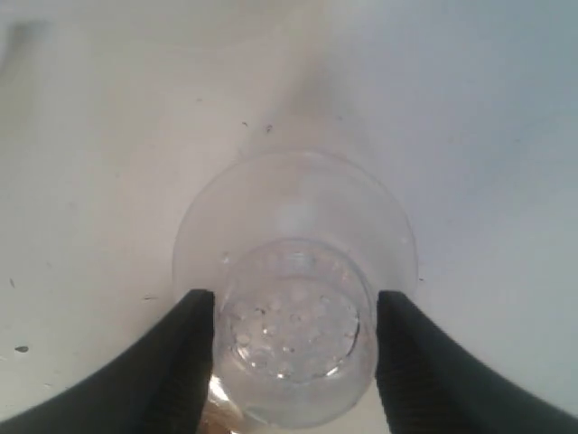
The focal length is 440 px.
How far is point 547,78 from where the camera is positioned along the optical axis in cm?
17.1

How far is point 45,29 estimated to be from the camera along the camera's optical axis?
175 millimetres

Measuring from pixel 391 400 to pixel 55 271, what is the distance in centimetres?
16.1

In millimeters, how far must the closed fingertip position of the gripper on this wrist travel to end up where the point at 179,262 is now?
89

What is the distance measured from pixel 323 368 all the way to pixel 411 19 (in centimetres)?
13.0

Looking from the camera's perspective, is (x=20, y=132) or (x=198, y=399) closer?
(x=198, y=399)

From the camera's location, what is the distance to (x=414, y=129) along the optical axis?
0.584 feet

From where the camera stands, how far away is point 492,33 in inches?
6.61

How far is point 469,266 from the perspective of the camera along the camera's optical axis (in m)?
0.191

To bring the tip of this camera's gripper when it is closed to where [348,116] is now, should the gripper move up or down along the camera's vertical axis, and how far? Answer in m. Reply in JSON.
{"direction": "up", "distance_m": 0.064}

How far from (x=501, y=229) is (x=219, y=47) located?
13.6 centimetres

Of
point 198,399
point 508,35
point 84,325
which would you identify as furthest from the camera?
point 84,325

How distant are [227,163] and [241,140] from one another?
0.037 feet

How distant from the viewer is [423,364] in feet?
0.275

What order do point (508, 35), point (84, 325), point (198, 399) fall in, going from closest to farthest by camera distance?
point (198, 399)
point (508, 35)
point (84, 325)

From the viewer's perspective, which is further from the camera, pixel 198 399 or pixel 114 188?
pixel 114 188

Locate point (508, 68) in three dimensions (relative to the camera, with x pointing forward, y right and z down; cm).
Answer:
(17.1, 8.4, -4.9)

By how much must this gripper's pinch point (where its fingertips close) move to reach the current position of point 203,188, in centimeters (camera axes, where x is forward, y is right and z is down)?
(6.8, -3.7, -3.6)

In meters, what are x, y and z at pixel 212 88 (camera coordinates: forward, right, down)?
(0.178, -0.030, -0.044)

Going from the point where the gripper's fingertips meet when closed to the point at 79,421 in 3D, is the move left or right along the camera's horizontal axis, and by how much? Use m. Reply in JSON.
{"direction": "left", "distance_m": 0.030}

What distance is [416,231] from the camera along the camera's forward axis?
0.617ft

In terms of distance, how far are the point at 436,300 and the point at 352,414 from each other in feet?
0.225

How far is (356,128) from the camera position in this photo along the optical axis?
17.9 cm

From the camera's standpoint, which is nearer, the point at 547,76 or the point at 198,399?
the point at 198,399

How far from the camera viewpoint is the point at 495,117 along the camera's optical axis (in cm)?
17.5

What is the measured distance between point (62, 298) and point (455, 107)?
188 mm

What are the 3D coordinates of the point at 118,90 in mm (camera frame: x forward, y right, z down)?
(180, -68, -43)
